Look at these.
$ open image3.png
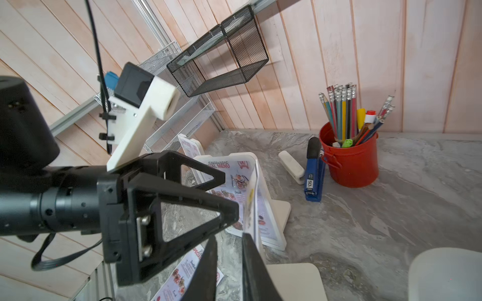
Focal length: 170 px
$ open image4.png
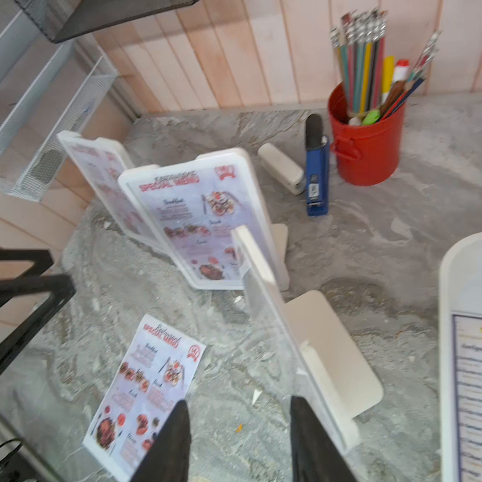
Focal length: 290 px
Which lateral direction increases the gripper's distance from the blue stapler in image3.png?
Left
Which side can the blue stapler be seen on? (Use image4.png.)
Right
